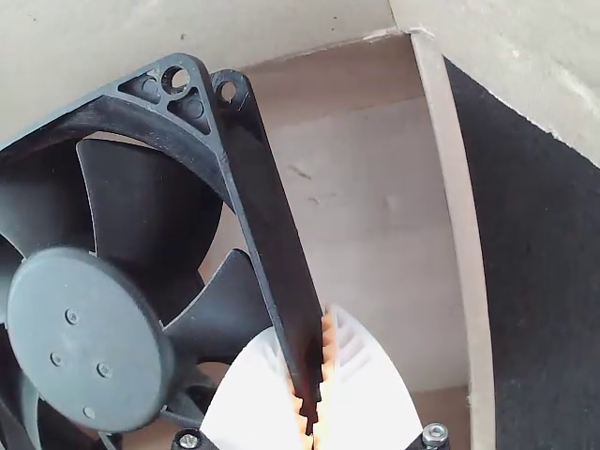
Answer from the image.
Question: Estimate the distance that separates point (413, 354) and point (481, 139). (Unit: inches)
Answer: 3.7

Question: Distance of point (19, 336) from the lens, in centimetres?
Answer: 12.9

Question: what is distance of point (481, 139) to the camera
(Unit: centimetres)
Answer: 19.6

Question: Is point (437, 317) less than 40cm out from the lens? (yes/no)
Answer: yes

